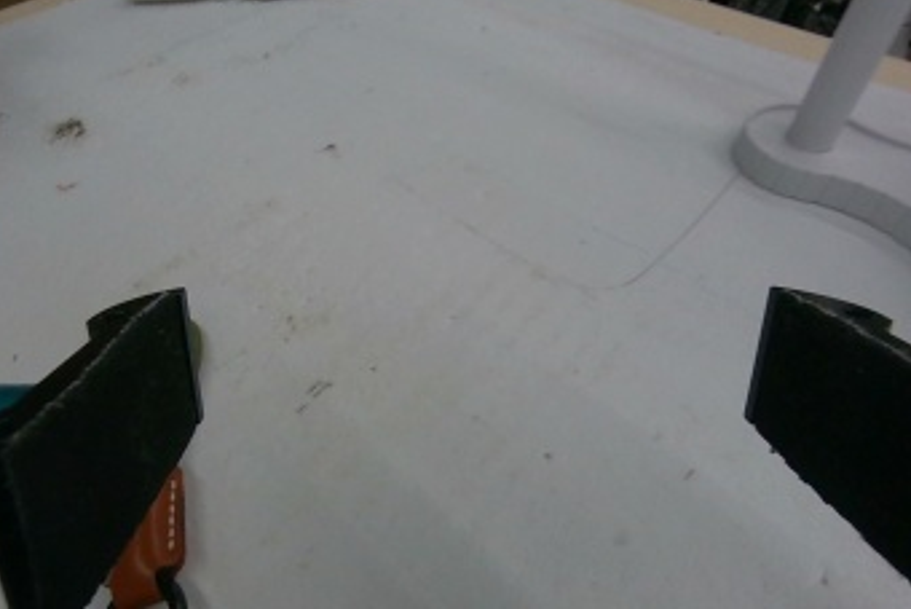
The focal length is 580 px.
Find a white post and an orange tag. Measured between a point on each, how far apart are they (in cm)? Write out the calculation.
White post: at (861, 25), depth ≈ 22.9 cm
Orange tag: at (151, 556), depth ≈ 16.1 cm
Gap in the image plane ≈ 30.9 cm
Depth gap = 22.9 - 16.1 = 6.8 cm
Distance = sqrt(gap in the image plane^2 + depth gap^2) = sqrt(30.9^2 + 6.8^2) = 31.6 cm
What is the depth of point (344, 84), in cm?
34.8
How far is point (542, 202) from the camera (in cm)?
27.2
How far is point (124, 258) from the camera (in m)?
0.26
